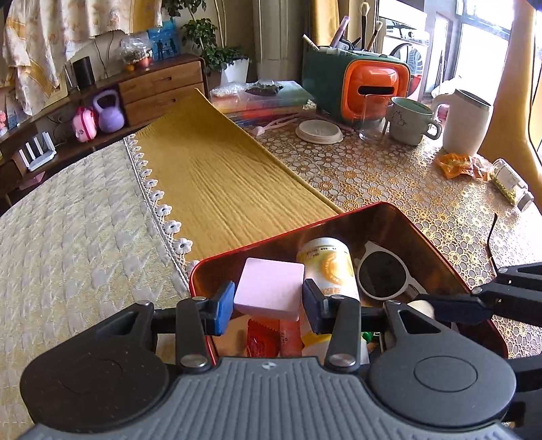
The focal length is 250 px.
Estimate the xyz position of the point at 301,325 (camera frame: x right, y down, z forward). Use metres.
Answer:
(0.021, 0.063, 0.152)

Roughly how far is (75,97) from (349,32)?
169.2 cm

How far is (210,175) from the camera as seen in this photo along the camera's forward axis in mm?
343

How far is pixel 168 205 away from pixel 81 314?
0.171 metres

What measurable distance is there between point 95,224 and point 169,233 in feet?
0.396

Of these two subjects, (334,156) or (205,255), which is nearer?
(205,255)

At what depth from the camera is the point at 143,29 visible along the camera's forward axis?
1.059 meters

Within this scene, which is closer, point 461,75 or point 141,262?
point 141,262

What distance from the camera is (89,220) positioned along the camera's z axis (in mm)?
290

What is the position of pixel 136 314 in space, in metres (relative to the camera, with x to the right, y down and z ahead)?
(-0.050, 0.034, 0.082)

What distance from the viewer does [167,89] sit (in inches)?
48.87

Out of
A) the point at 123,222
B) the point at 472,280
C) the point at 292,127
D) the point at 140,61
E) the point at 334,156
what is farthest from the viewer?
the point at 140,61

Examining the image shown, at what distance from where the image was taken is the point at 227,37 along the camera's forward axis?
4.260 feet

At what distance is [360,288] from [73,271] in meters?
0.312

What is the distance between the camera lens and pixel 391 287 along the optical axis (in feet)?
0.622

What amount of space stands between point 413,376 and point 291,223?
0.233m

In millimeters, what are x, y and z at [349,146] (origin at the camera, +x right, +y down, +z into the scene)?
(137, -134, 401)

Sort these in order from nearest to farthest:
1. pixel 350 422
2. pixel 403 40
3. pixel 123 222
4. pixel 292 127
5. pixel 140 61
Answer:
1. pixel 350 422
2. pixel 123 222
3. pixel 292 127
4. pixel 140 61
5. pixel 403 40

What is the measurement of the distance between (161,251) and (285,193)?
16.1 cm

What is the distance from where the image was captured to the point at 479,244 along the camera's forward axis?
24.7 cm

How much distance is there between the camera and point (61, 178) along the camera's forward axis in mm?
372

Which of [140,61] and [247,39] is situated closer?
[140,61]

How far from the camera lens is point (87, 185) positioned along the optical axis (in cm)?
34.5
